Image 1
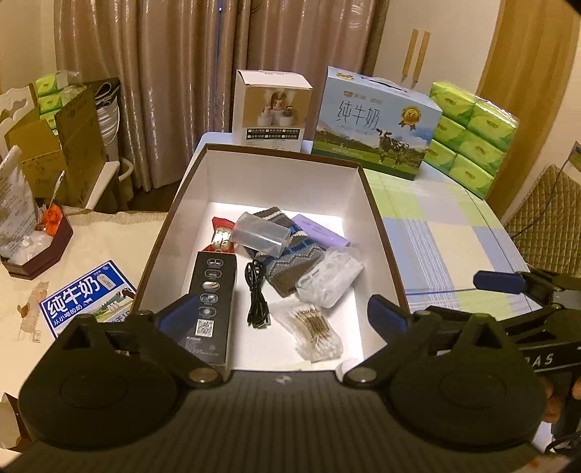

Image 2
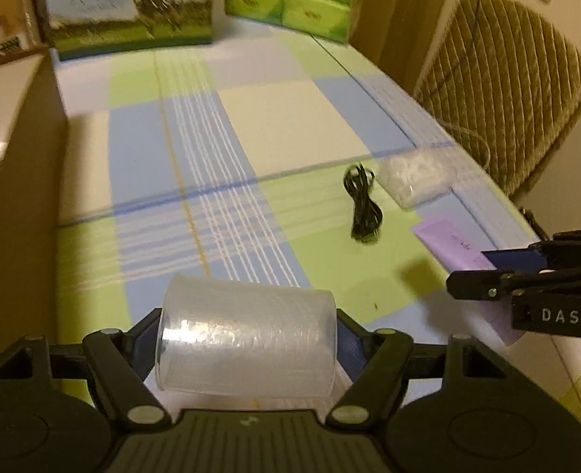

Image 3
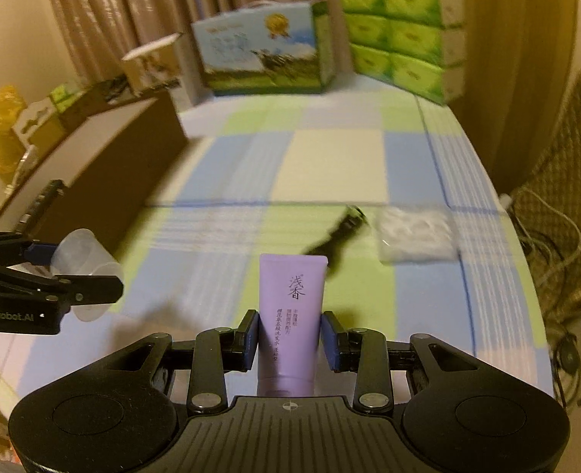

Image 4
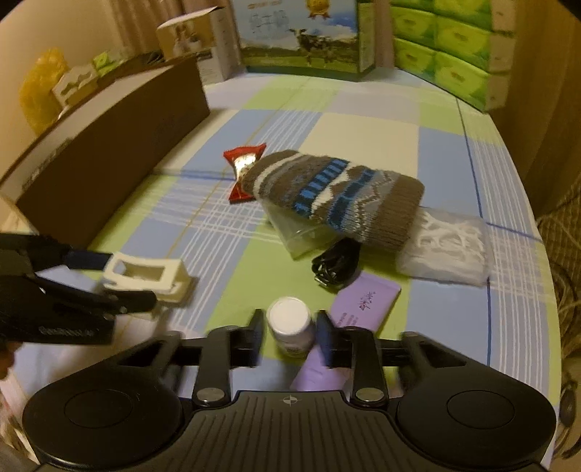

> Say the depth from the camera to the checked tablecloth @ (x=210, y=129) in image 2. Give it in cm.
37.9 centimetres
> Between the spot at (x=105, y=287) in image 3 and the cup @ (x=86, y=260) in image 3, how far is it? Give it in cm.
4.1 centimetres
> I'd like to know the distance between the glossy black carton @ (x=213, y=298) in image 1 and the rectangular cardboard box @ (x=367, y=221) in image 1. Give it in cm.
21.9 centimetres
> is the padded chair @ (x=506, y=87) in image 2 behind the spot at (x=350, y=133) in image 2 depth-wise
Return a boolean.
True
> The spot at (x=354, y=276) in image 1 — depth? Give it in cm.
33.3 centimetres
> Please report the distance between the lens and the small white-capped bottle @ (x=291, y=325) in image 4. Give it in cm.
14.6 centimetres
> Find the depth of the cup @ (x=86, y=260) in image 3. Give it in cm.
16.9 centimetres
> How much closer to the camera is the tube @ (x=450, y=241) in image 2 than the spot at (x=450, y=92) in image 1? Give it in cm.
33.2 centimetres
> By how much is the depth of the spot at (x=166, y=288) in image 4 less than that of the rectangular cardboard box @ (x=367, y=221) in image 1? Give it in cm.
15.6 centimetres
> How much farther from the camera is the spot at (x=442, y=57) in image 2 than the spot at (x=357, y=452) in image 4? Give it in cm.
75.8 centimetres
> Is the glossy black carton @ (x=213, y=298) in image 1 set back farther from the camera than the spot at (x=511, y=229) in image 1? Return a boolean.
False
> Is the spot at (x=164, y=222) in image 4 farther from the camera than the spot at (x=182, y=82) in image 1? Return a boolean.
False
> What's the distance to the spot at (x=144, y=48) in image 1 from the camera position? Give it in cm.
100.4 centimetres
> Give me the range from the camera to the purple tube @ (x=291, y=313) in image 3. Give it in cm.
12.9 centimetres
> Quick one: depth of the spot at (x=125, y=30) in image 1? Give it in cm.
88.9 centimetres
